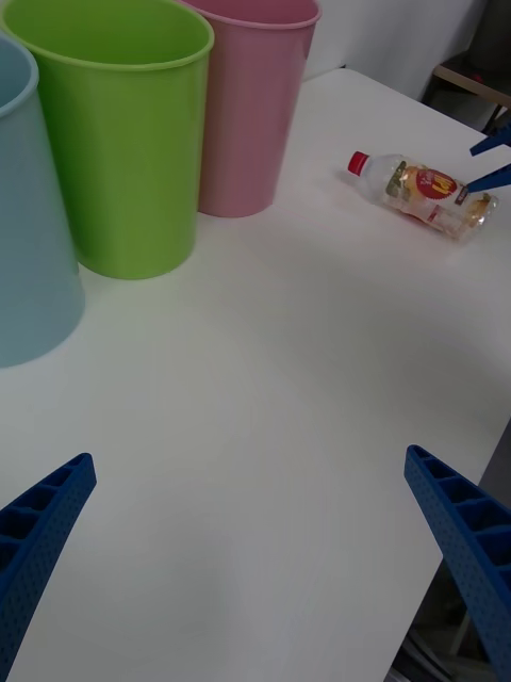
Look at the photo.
The blue bin near (26, 246) further away than pixel (291, 162)?
no
Estimate depth: pixel (446, 483). Tell me briefly.
Around 13.5 centimetres.
What distance is there between pixel (214, 158) and the blue bin near (26, 246)? Tell me briefly.
Approximately 25.0 centimetres.
is pixel (188, 400) behind pixel (325, 116) depth-wise
no
distance camera pixel (38, 416)
Tell me briefly.
33.2 centimetres, roughly.
Pixel (313, 542): less than 20 centimetres from camera?
no
how far away is pixel (313, 542) from pixel (38, 416)
Tell me briefly.
About 24.1 centimetres apart.
